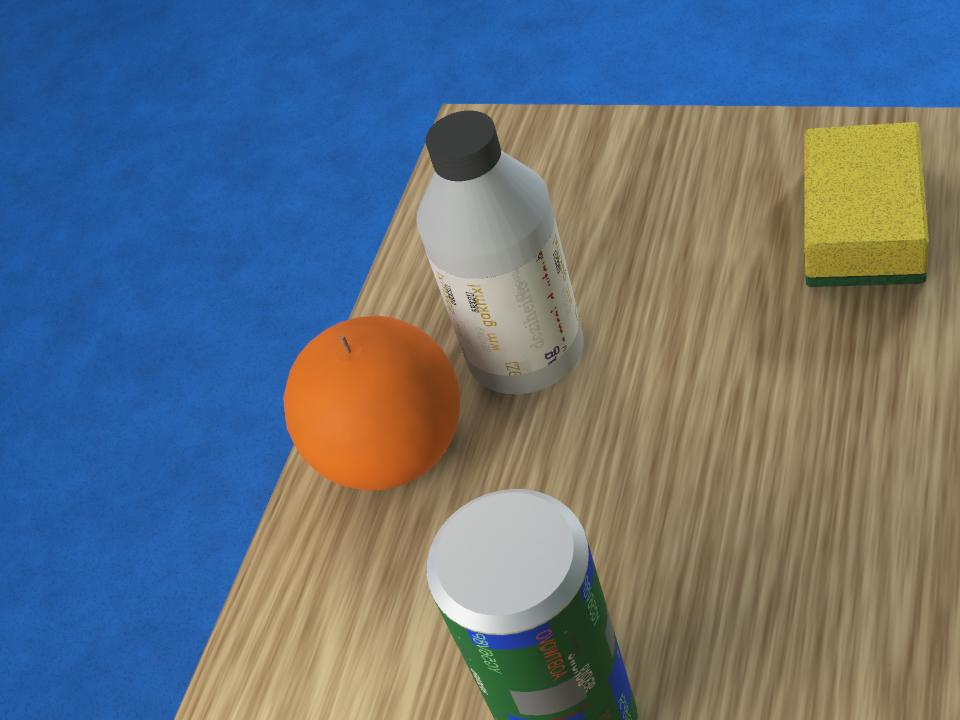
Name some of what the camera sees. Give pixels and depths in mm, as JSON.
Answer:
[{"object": "can", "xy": [529, 609], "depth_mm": 384}]

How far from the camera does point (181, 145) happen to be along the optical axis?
1.90 metres

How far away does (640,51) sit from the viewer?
1800mm

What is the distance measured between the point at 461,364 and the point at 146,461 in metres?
0.97

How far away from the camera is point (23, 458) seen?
1.56m

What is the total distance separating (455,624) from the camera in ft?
1.29

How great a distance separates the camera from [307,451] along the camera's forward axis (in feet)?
1.83

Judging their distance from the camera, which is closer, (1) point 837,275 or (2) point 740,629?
(2) point 740,629

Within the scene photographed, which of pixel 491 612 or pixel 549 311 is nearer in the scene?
pixel 491 612

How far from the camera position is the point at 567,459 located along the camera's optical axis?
581mm

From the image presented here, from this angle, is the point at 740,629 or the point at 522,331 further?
the point at 522,331

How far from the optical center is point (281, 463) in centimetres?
146.0

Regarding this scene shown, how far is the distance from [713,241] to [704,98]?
1111 millimetres

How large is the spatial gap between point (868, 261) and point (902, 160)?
0.06 meters

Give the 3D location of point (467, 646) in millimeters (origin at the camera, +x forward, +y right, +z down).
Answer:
(404, -4, 92)

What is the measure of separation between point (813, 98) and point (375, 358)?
4.130ft

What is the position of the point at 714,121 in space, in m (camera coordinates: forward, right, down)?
(0.707, 0.132, -0.135)

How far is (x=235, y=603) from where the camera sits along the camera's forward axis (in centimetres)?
57.1
